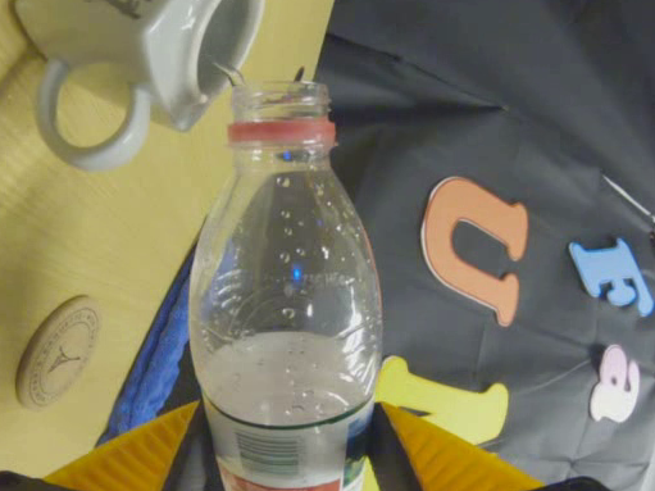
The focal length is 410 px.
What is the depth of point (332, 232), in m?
0.107
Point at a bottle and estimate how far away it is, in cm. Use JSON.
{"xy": [285, 277], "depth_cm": 10.2}
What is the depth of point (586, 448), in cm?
69.6
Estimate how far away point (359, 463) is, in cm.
12.0
